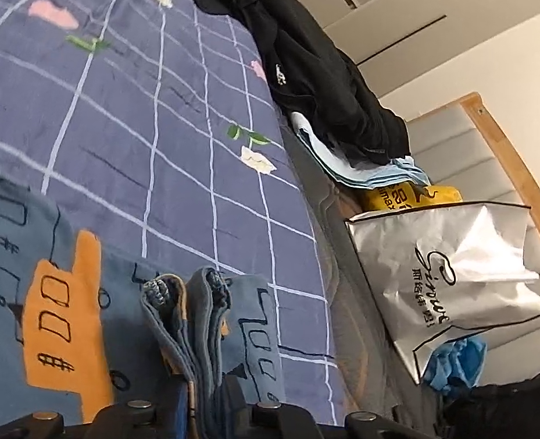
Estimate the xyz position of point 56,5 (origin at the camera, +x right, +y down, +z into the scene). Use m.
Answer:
(-0.151, -0.168, 0.272)

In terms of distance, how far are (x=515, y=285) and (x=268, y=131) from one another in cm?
53.3

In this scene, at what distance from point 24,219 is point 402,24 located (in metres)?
2.101

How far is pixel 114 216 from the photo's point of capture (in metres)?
0.220

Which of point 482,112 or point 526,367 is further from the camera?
point 482,112

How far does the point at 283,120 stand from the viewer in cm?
82.4

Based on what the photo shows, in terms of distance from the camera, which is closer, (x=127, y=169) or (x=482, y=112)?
(x=127, y=169)

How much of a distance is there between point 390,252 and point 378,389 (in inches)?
10.84

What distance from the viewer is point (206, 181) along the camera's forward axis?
33.7cm

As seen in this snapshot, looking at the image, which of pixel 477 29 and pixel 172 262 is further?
pixel 477 29

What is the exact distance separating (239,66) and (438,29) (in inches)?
71.20

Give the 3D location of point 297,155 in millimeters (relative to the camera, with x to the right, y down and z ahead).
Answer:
(50, -115, 772)

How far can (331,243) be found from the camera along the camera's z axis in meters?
0.698

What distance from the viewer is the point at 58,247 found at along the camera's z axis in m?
0.169

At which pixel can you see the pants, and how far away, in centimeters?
(194, 324), 14.8 centimeters

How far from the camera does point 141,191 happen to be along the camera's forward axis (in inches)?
9.88

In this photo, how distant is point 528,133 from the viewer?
5.276 ft

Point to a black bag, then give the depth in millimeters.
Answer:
(537, 428), 695 millimeters

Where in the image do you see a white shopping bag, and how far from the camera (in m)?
[456, 277], 0.685 m

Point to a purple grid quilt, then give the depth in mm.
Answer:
(83, 56), 263 mm

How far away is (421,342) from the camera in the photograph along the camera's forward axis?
773 millimetres
